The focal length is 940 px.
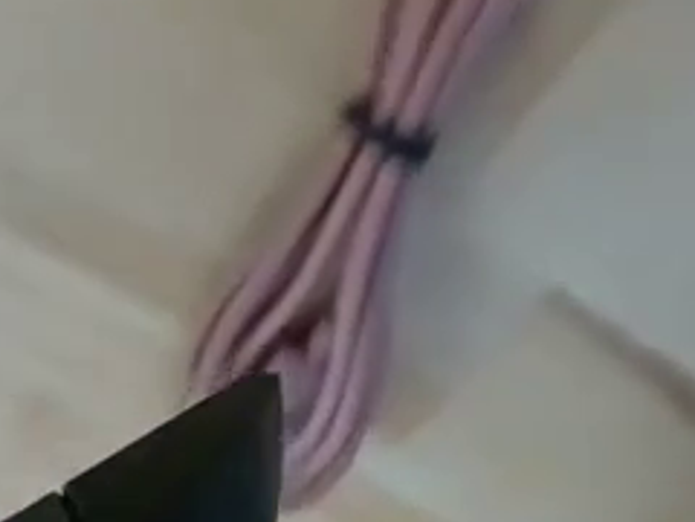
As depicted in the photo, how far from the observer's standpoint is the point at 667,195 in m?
0.159

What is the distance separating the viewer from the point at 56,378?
185mm

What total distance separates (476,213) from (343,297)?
29mm

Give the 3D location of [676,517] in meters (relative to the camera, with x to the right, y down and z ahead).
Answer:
(0.070, 0.054, 0.193)

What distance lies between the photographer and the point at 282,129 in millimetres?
158

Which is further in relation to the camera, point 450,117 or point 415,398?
point 415,398

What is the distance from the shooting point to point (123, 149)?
0.531 ft

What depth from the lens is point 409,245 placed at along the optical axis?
6.57 inches

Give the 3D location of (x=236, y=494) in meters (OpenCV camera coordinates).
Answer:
(-0.011, 0.023, 0.092)

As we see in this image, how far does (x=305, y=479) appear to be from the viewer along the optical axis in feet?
0.630

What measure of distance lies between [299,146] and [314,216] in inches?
0.47

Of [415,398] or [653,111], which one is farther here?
[415,398]

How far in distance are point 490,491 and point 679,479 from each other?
39 mm

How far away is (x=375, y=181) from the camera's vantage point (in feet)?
0.522

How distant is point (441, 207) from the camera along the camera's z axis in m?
0.163

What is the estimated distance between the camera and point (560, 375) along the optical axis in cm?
17.8

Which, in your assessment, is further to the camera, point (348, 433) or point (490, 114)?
point (348, 433)

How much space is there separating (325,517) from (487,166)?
85 mm

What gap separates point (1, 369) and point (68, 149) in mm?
50

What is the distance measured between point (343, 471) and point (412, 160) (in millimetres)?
70

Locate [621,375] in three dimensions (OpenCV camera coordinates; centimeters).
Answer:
(5.3, 2.2, 17.7)
